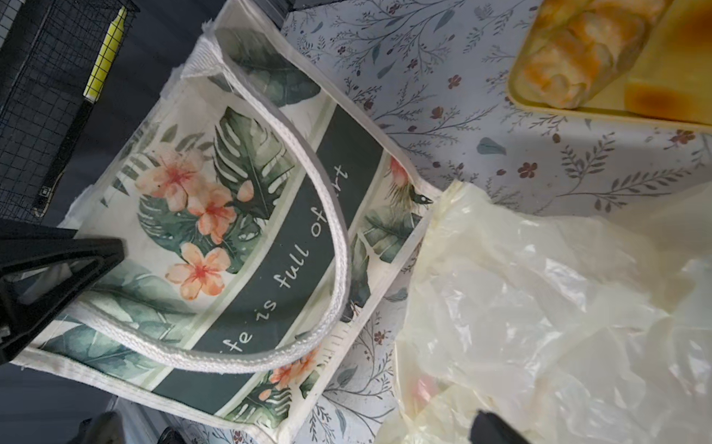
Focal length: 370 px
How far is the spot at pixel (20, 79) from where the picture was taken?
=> 0.437 metres.
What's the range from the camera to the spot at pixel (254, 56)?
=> 0.229 metres.
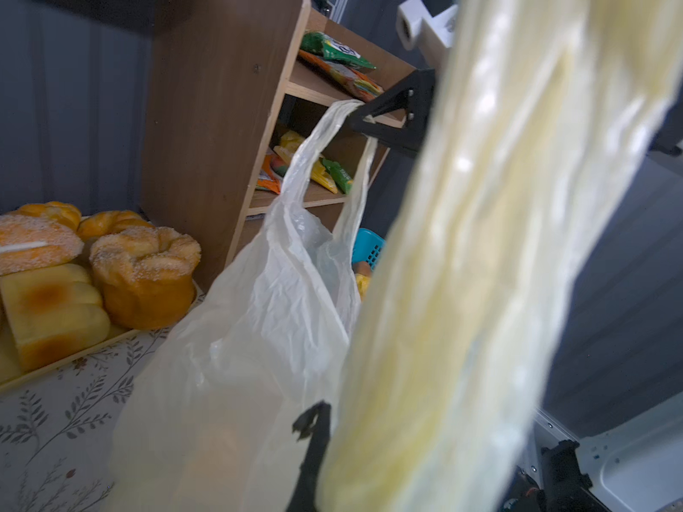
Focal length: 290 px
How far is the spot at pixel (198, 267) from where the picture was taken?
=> 0.452 metres.
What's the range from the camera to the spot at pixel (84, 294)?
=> 0.318 metres.
